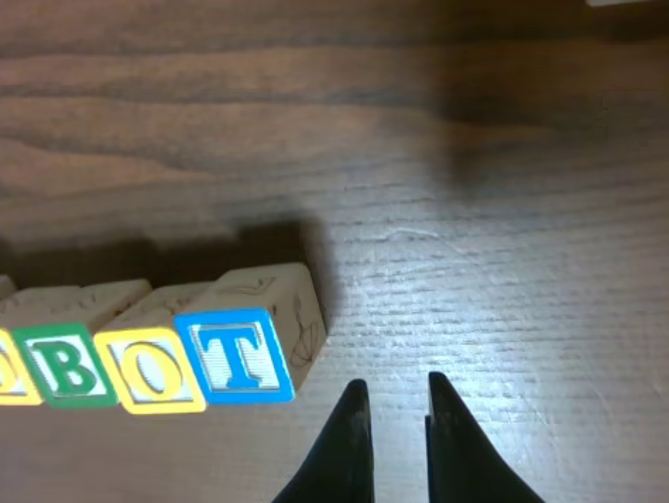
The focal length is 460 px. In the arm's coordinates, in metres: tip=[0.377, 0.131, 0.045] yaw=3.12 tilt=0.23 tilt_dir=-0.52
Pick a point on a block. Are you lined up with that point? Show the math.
Block: at (250, 327)
Where the gripper would land: (419, 305)
Error right in the image ≈ -0.041 m
Error up in the image ≈ 0.004 m
Image right, in the arm's axes = (cos(yaw), sin(yaw)) = (cos(3.12), sin(3.12)) = (-1.000, 0.022)
Image up, in the arm's axes = (-sin(yaw), cos(yaw)) = (-0.022, -1.000)
Move = error right * image right + error up * image up = -0.041 * (-1.000, 0.022) + 0.004 * (-0.022, -1.000) = (0.041, -0.005) m
Goal = tip + move = (0.377, 0.131) + (0.041, -0.005) = (0.418, 0.126) m
Length of the move = sqrt(0.041^2 + (-0.005)^2) = 0.041 m
Lined up (within 0.02 m)? 0.041 >= 0.02, so no
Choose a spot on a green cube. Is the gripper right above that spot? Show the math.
Green cube: at (55, 346)
Where the gripper would land: (419, 305)
Error right in the image ≈ -0.108 m
Error up in the image ≈ -0.011 m
Image right, in the arm's axes = (cos(yaw), sin(yaw)) = (cos(3.12), sin(3.12)) = (-1.000, 0.022)
Image up, in the arm's axes = (-sin(yaw), cos(yaw)) = (-0.022, -1.000)
Move = error right * image right + error up * image up = -0.108 * (-1.000, 0.022) + (-0.011) * (-0.022, -1.000) = (0.108, 0.009) m
Goal = tip + move = (0.377, 0.131) + (0.108, 0.009) = (0.485, 0.140) m
Length of the move = sqrt(0.108^2 + 0.009^2) = 0.108 m
Lined up (within 0.02 m)? 0.108 >= 0.02, so no
